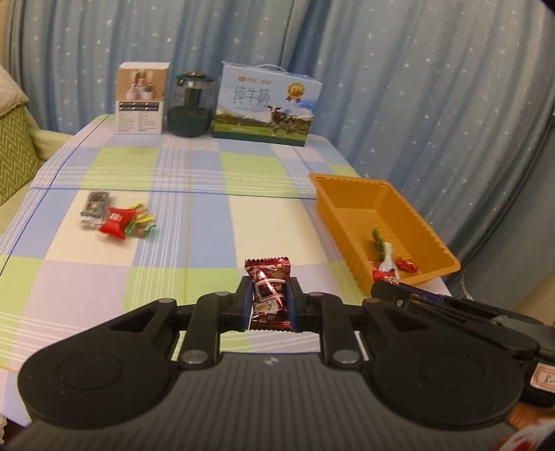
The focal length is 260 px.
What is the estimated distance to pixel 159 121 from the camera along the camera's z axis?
610mm

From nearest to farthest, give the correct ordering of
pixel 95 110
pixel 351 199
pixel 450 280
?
pixel 351 199
pixel 95 110
pixel 450 280

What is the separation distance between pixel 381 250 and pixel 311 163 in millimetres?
339

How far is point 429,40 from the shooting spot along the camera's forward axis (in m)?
0.642

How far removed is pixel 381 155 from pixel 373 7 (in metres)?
0.590

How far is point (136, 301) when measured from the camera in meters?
0.276

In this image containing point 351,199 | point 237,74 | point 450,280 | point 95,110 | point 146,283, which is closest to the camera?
point 146,283

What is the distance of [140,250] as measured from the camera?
0.338 meters

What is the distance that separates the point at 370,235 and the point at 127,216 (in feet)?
1.442

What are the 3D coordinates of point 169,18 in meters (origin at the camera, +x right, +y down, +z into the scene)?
(-0.371, -0.736, 0.684)

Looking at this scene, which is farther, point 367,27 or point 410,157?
point 410,157

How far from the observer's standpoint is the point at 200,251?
14.47 inches

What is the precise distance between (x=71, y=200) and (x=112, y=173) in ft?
0.361

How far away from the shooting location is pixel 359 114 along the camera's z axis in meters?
0.875

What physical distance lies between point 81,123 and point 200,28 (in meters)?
0.772

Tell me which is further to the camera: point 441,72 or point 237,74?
point 441,72

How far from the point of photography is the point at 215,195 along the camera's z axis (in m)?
0.479

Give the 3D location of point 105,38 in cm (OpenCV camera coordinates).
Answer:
(-67.2, -73.5, 69.8)

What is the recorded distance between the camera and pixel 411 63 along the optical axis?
0.719 metres

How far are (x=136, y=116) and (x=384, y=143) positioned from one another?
87.3 cm

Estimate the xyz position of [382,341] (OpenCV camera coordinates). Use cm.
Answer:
(3.5, 3.8, 6.9)

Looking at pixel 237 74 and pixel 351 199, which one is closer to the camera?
pixel 351 199

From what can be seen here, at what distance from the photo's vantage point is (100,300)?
259mm
